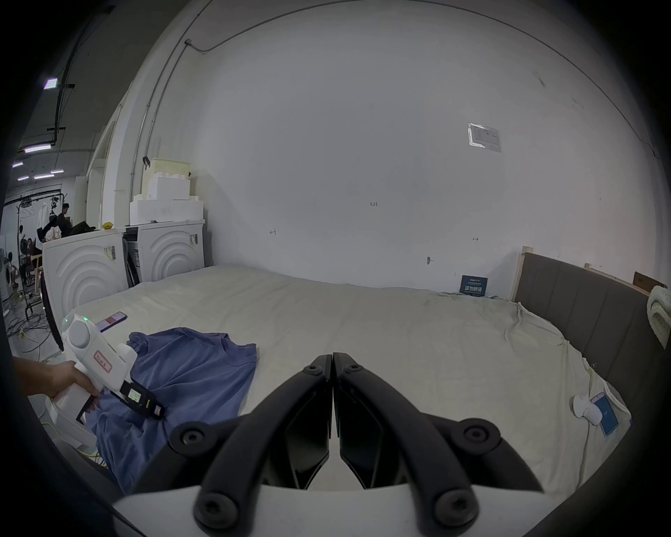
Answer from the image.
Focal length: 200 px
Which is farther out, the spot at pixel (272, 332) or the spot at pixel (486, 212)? the spot at pixel (486, 212)
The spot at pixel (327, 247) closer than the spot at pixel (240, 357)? no
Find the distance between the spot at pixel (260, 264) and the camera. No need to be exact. 53 inches
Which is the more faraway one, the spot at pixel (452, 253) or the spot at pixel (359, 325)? the spot at pixel (452, 253)
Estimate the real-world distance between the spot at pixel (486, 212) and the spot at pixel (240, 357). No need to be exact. 52 inches
